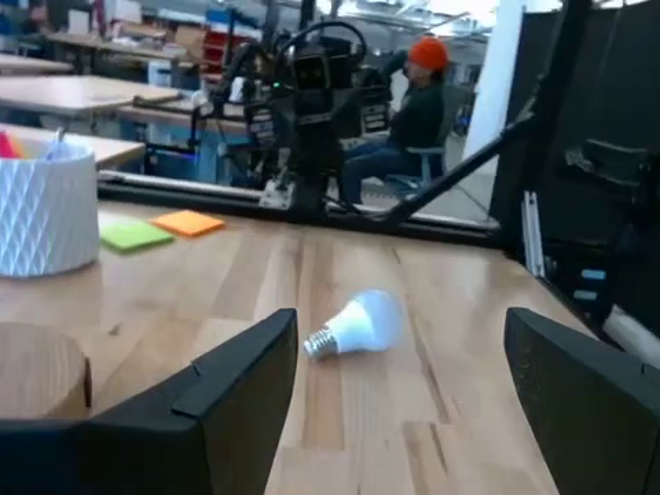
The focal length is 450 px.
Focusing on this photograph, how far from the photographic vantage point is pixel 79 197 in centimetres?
48.6

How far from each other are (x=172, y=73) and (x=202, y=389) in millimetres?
3993

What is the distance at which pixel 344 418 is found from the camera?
33.8 cm

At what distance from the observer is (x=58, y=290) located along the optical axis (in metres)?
0.47

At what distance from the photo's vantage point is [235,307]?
47.7cm

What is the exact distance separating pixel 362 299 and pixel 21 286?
1.119 feet

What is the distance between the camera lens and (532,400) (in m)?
0.09

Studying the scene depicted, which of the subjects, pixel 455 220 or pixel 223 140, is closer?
pixel 455 220

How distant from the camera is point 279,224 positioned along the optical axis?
0.75 metres

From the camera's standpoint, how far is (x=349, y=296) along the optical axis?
1.746 ft

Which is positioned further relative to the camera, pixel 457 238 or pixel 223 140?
pixel 223 140

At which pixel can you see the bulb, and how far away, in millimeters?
(358, 326), 395 millimeters

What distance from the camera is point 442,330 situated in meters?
0.48

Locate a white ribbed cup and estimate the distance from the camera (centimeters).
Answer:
(25,206), 45.1 centimeters

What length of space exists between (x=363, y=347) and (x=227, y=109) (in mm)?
2099

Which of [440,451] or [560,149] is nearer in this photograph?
[440,451]

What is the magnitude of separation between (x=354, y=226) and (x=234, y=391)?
0.70 meters

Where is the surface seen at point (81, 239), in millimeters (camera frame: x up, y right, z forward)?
(8, -266, 501)

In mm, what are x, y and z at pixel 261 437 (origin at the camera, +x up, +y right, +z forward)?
(-34, -12, 81)
